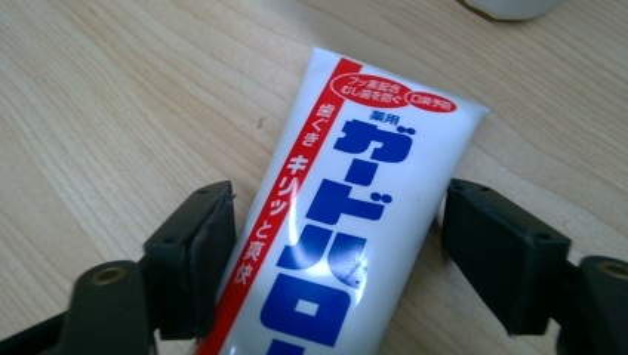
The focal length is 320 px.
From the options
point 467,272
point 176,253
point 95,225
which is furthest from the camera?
point 95,225

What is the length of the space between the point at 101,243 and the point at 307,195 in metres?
0.072

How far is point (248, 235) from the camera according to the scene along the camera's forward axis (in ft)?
0.254

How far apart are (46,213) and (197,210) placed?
72 mm

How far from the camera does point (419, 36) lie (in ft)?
0.403

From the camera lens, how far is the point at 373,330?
81 mm

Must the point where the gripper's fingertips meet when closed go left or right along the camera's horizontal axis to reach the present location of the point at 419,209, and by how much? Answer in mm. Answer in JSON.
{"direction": "right", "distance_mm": 21}

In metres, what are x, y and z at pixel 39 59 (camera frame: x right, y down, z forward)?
(-0.103, -0.044, 0.121)

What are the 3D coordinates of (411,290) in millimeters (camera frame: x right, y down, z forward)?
(31, 36, 102)

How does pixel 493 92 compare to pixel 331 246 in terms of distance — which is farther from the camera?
pixel 493 92

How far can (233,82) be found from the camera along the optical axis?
119 millimetres

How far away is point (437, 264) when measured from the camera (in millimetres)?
103

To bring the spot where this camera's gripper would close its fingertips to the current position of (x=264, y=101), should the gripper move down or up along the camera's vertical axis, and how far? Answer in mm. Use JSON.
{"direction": "up", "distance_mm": 34}

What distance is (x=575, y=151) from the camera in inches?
4.43

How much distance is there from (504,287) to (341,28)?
0.103 meters

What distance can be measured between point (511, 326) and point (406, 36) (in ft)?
0.336

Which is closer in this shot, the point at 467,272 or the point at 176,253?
the point at 176,253

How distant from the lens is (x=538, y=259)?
0.061 metres

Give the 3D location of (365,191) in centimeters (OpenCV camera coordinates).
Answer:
(1.4, 0.4, 8.8)

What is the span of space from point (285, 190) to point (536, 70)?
106 millimetres

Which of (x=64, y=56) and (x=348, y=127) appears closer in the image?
(x=348, y=127)

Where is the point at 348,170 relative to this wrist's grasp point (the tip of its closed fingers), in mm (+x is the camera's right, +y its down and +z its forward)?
(1, -8, -22)

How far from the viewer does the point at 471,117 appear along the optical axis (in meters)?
0.099

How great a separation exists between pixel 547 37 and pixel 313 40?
9.0 centimetres

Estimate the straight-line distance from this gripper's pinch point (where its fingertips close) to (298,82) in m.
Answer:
0.044

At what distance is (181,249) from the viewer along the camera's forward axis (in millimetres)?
60

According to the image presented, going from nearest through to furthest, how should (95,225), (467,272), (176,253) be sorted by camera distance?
(176,253)
(467,272)
(95,225)
